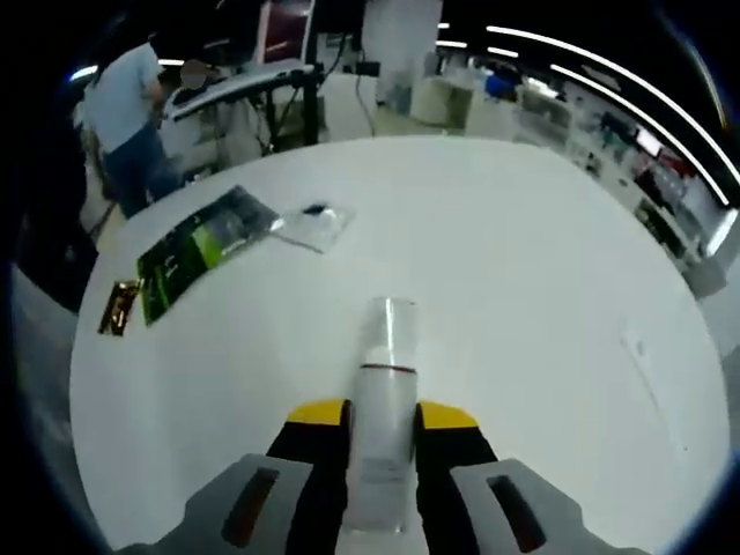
delta depth pixel (500, 197) vs pixel (362, 335) (inches)? Just the number.
5.0

Is pixel (560, 404) nearer the camera than pixel (576, 346), or is it the reverse?
pixel (560, 404)

Find the distance between pixel (399, 367) and the camera. I need it in inches. Just the number.
4.4

Quick one: depth of pixel (349, 300) (inches)? Just the number.
6.4

distance from pixel (349, 300) to pixel (560, 404) (inches)? Just the number.
6.6

